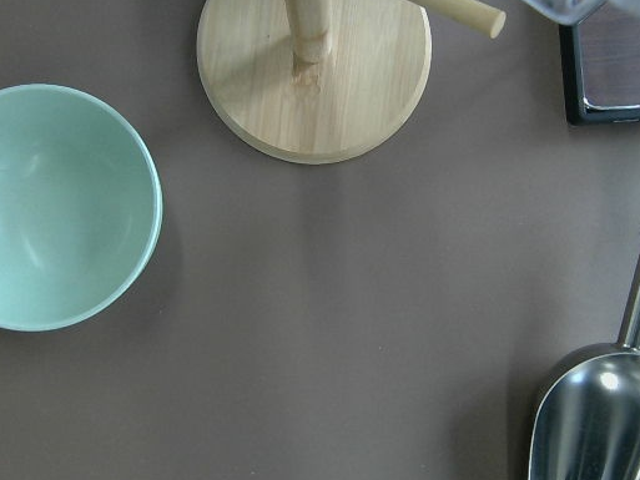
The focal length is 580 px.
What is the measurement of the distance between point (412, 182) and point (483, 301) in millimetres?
88

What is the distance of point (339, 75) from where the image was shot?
35.8cm

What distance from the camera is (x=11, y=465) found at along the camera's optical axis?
0.368 meters

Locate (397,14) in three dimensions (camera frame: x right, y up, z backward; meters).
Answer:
(0.049, 0.143, -0.360)

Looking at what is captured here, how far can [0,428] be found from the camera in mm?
369

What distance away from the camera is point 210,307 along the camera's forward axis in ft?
1.213

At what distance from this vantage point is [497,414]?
36.5 centimetres

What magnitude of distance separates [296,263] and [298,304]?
2.6 centimetres

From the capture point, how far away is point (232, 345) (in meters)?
0.369

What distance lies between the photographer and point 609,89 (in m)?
0.363

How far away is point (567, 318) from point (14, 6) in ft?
1.349

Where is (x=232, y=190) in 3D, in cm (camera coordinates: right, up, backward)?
(-5.6, 3.2, -37.1)

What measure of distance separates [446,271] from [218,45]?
20.2 centimetres

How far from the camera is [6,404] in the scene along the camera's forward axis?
1.213ft

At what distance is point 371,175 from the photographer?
0.370 m

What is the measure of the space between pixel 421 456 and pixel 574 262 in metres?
0.157

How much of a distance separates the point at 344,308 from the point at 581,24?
0.780 feet

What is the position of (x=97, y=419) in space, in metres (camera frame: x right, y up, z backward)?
(-0.139, -0.113, -0.369)
